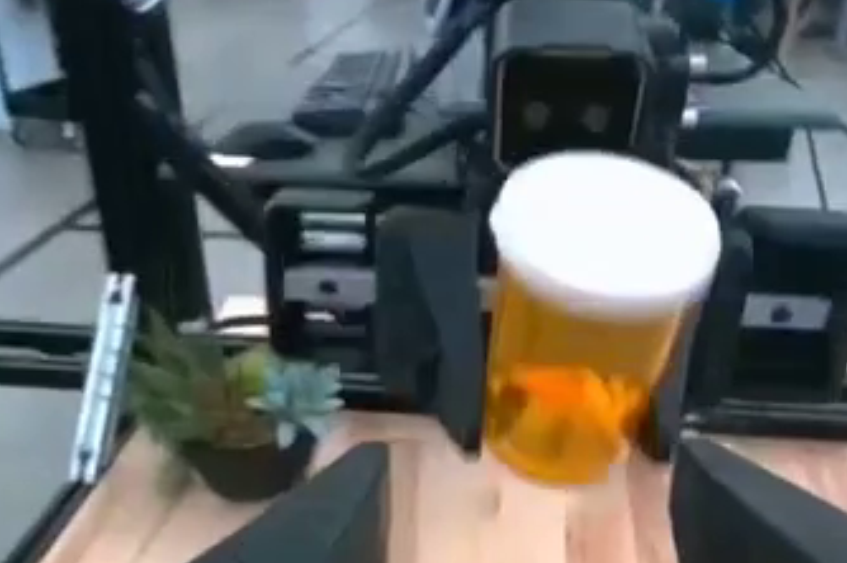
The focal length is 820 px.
Q1. Jaw opening for the small potted plant? No need to be exact. Tell me briefly.
A1. Close to 12 cm.

Q2. What's the depth to the white cap? No need to be exact. Tell me briefly.
A2. Roughly 17 cm from the viewpoint.

Q3. Planning a pinch grasp on the white cap: how wide is it? No need to be exact. Tell me briefly.
A3. Best guess: 5 cm.

